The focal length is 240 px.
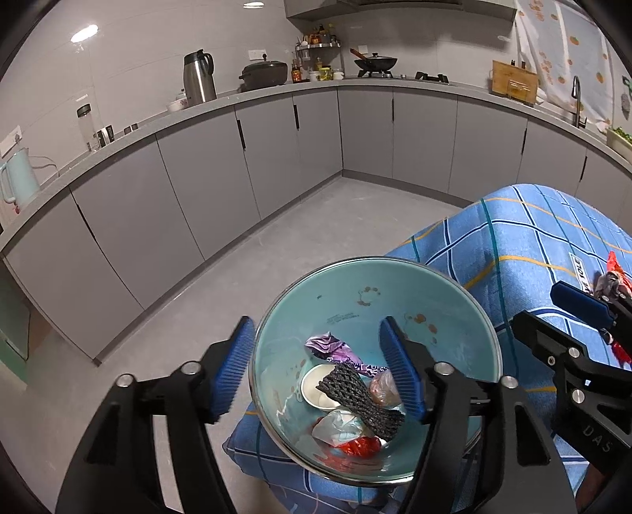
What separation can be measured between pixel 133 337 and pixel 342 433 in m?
1.118

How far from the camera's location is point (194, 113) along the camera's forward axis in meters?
0.757

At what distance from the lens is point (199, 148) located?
86.5 centimetres

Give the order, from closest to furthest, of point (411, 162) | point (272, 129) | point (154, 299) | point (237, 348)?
point (237, 348) < point (154, 299) < point (272, 129) < point (411, 162)

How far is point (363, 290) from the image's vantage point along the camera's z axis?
0.287m

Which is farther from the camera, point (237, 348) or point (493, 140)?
point (493, 140)

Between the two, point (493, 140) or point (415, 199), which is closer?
point (493, 140)

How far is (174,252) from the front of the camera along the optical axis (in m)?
0.963

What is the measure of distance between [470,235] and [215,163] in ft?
3.354

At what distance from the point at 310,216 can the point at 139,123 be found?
1217 mm

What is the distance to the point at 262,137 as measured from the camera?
1.108 m

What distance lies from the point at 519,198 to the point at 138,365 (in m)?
1.335

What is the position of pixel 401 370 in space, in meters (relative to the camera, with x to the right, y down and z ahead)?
(0.033, 0.042, 0.083)

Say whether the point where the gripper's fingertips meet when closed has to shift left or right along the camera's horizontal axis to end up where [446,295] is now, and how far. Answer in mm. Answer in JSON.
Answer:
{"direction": "right", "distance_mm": 136}

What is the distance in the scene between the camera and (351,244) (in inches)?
48.86

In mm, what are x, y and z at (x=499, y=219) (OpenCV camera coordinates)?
(258, -57, 272)

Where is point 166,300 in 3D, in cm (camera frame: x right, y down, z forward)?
(-72.6, 19.6, 101.3)

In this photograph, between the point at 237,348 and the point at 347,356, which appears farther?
the point at 347,356

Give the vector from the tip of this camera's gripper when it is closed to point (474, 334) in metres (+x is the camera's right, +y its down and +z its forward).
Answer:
(0.152, 0.037, 0.061)

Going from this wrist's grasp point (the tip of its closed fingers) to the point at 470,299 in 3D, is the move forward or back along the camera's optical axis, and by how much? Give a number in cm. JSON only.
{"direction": "forward", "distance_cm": 7.1}

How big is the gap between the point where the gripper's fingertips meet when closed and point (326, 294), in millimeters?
145

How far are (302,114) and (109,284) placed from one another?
1324 millimetres

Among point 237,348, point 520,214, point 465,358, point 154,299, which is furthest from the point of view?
point 154,299

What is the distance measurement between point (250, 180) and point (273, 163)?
0.176 metres

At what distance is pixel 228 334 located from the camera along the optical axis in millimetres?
901

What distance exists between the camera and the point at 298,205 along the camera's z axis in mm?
1576

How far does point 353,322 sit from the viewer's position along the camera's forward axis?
312 millimetres
